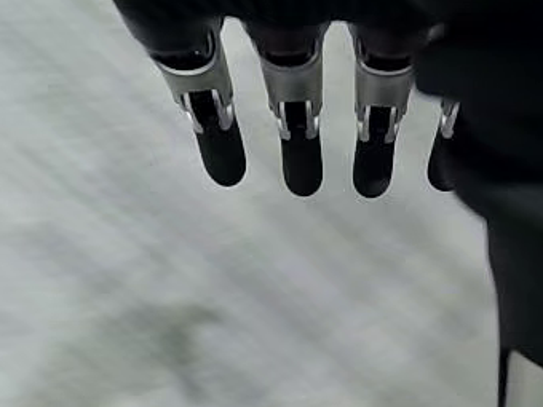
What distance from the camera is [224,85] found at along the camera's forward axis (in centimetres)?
16.4

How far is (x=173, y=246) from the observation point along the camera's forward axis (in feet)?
2.250

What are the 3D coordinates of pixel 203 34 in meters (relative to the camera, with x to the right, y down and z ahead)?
(-0.013, -0.035, 0.119)

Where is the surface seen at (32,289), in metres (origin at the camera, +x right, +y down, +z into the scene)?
(-0.280, 0.107, 0.650)

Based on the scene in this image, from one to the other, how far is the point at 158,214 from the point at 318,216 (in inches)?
8.34

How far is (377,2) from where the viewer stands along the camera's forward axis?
7.7cm

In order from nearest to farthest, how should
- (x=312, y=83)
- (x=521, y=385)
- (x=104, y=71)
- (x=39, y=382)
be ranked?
1. (x=521, y=385)
2. (x=312, y=83)
3. (x=39, y=382)
4. (x=104, y=71)

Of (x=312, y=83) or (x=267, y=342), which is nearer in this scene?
(x=312, y=83)

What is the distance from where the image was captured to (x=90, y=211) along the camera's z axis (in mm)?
689

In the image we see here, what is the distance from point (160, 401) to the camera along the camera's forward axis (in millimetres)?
622

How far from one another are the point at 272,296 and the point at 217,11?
0.606 meters

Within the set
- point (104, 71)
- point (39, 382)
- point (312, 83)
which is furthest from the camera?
point (104, 71)

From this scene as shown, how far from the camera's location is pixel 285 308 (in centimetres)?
67.6

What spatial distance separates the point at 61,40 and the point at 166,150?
19.1 cm

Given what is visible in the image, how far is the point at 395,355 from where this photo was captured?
0.678m

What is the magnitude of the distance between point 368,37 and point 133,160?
2.063ft

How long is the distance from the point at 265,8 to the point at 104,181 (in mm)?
651

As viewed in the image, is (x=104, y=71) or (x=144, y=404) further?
(x=104, y=71)

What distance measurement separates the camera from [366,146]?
188 mm

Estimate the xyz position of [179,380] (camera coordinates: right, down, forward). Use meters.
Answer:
(-0.117, 0.223, 0.633)

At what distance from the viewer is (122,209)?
0.694 m

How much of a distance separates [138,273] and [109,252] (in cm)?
4.2
